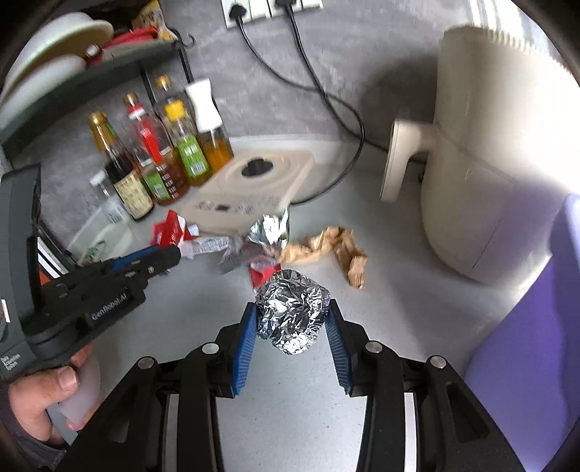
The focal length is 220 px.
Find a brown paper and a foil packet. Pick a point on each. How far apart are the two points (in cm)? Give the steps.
Brown paper: pixel (337, 240), depth ≈ 23.9 cm
Foil packet: pixel (293, 304), depth ≈ 12.2 cm
Offset across the image ≈ 6.4 cm
Depth offset = 23.9 − 12.2 = 11.7 cm
Distance = √(offset across the image² + depth offset²) = √(6.4² + 11.7²) = 13.3 cm
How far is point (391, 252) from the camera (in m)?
0.243
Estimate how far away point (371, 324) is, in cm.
19.3
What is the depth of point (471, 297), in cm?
18.3
